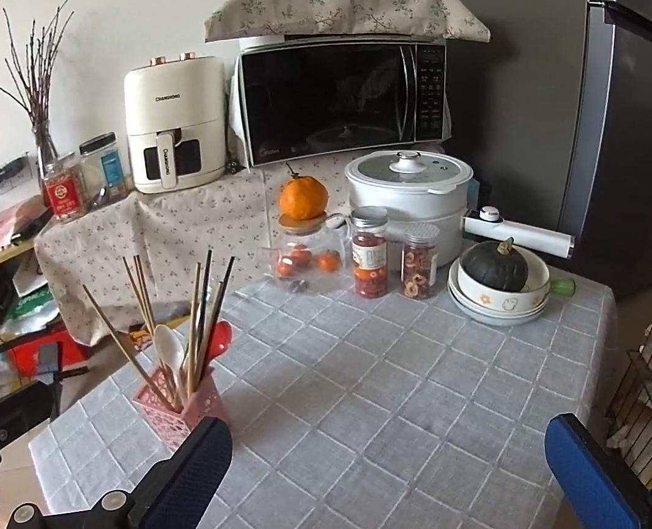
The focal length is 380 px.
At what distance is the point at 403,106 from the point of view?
79.3 centimetres

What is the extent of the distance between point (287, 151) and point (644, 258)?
3.402ft

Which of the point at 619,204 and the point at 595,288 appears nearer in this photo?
the point at 595,288

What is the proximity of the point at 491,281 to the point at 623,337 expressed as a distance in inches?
25.64

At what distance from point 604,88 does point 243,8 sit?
68.3 cm

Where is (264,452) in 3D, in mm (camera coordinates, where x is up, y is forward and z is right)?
(-219, 409, -80)

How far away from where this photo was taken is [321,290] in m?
0.671

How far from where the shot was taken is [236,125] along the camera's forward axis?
782 mm

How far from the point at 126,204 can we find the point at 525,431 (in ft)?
2.817

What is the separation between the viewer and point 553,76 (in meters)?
0.643

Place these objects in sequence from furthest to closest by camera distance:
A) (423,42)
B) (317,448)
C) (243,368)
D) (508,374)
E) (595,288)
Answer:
(423,42) > (595,288) > (243,368) > (508,374) > (317,448)

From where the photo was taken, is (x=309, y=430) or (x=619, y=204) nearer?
(x=309, y=430)

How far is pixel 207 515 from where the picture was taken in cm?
34.0

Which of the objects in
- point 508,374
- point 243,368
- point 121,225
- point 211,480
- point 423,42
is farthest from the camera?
point 121,225

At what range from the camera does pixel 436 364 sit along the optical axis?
496 mm

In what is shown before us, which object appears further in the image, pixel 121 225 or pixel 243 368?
pixel 121 225

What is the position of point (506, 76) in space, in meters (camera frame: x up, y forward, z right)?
(0.481, 0.775, 0.416)

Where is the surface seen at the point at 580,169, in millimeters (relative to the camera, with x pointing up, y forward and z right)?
(217, 645, 516)

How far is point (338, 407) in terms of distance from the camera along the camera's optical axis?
45.5cm

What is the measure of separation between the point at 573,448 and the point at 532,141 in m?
0.870

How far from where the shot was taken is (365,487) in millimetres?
356

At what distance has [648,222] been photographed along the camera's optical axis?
0.758 m

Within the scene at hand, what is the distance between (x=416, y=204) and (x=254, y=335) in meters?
0.334
